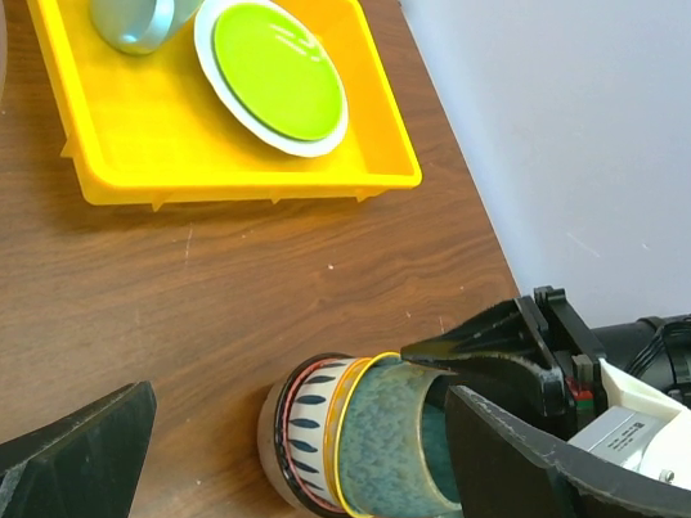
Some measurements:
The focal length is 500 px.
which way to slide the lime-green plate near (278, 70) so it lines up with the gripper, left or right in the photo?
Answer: right
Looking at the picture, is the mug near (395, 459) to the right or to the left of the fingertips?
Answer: right
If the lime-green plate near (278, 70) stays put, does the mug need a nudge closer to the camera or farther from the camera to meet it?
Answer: farther
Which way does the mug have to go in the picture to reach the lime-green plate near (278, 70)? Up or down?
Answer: up
